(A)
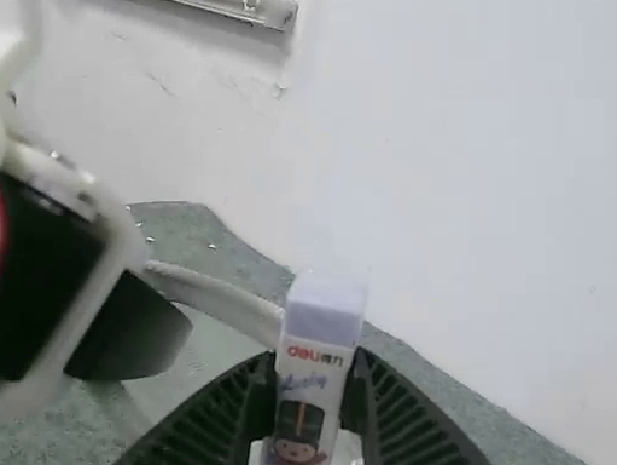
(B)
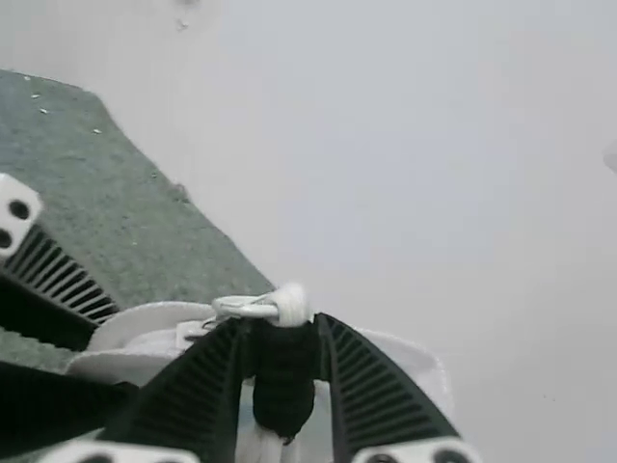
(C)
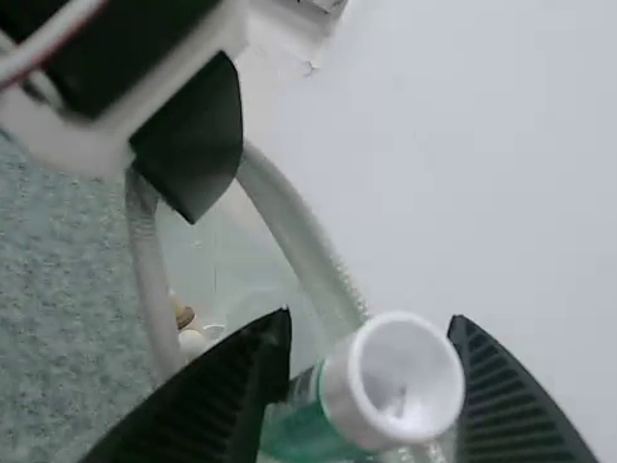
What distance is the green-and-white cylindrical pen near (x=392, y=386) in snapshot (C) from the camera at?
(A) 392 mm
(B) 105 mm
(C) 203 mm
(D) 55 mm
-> B
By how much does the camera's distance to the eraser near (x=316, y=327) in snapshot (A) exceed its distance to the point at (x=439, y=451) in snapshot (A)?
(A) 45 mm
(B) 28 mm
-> B
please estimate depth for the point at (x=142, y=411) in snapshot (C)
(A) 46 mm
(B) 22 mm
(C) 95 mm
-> C
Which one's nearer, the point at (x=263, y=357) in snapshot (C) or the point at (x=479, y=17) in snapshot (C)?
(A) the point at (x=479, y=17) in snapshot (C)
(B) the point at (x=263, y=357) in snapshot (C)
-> B
